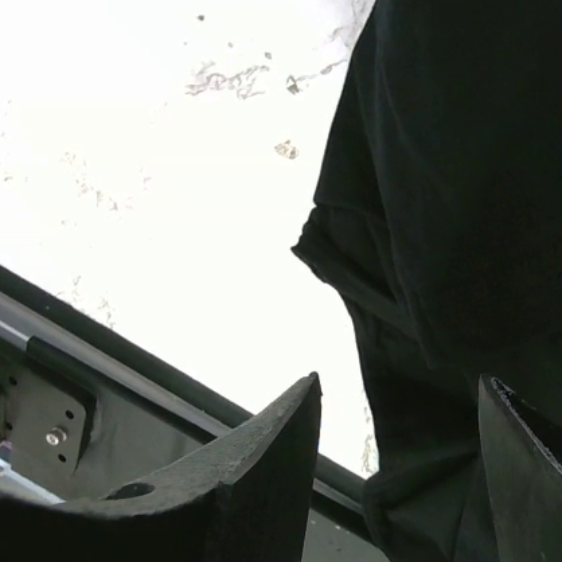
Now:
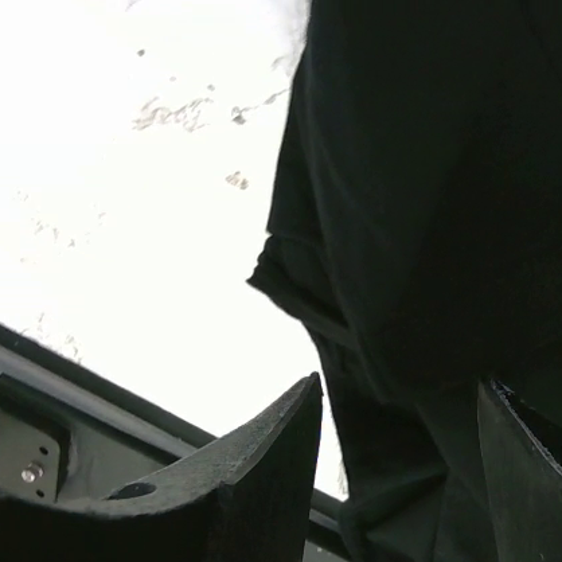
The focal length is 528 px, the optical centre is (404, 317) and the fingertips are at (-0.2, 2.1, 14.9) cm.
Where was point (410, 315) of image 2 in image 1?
[469, 278]
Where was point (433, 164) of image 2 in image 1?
[505, 128]
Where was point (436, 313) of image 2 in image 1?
[495, 278]
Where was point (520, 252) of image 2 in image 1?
out of view
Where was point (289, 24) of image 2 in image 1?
out of view
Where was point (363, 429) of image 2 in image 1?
[396, 403]
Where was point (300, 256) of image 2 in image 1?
[348, 224]
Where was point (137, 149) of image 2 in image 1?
[187, 115]
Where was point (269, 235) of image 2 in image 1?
[316, 205]
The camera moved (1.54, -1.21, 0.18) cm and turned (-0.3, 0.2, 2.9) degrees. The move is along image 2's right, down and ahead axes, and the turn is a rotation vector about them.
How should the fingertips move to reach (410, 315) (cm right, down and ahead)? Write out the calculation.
In image 1: (469, 278)
Lens distortion: small
With the camera's turn undone = (469, 278) rotated by (0.3, -0.2, -2.9) degrees = (465, 272)
Shift in x = 465 - 410 = 55 px
Pixels from centre = 465 - 404 = 61 px
Depth = (focal length * move right - pixels from centre * move ahead) / shift = (528 * 1.54 - 61 * 0.18) / 55 = (813.12 - 10.98) / 55 = 802.14 / 55 = 14.6 cm
Right of the camera = (x - centre x) * depth / focal length = (410 - 404) * 14.6 / 528 = 0.2 cm
Down from the camera = (y - centre y) * depth / focal length = (315 - 317) * 14.6 / 528 = -0.1 cm
From the fingertips = (right, down, depth) - fingertips = (0.2, -0.1, 14.6) - (-0.2, 2.1, 14.9) = (0.4, -2.2, -0.3) cm
Is that point where the fingertips would close? maybe
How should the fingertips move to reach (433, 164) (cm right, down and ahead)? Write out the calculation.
In image 1: (505, 128)
Lens distortion: small
With the camera's turn undone = (505, 128) rotated by (0.3, -0.2, -2.9) degrees = (494, 120)
Shift in x = 494 - 433 = 61 px
Pixels from centre = 494 - 404 = 90 px
Depth = (focal length * move right - pixels from centre * move ahead) / shift = (528 * 1.54 - 90 * 0.18) / 61 = (813.12 - 16.2) / 61 = 796.92 / 61 = 13.1 cm
Right of the camera = (x - centre x) * depth / focal length = (433 - 404) * 13.1 / 528 = 0.7 cm
Down from the camera = (y - centre y) * depth / focal length = (164 - 317) * 13.1 / 528 = -3.8 cm
From the fingertips = (right, down, depth) - fingertips = (0.7, -3.8, 13.1) - (-0.2, 2.1, 14.9) = (0.9, -5.9, -1.8) cm
Is that point where the fingertips would close? no
